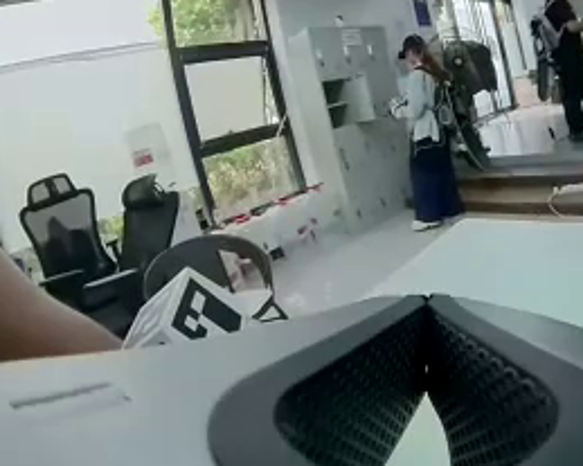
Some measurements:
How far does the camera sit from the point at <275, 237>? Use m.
3.031 m
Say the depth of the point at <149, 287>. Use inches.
63.1 in
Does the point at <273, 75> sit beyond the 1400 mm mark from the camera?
yes
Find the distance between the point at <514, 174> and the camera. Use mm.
2418 mm
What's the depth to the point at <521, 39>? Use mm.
3750 mm
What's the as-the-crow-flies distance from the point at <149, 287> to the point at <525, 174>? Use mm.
2670 mm
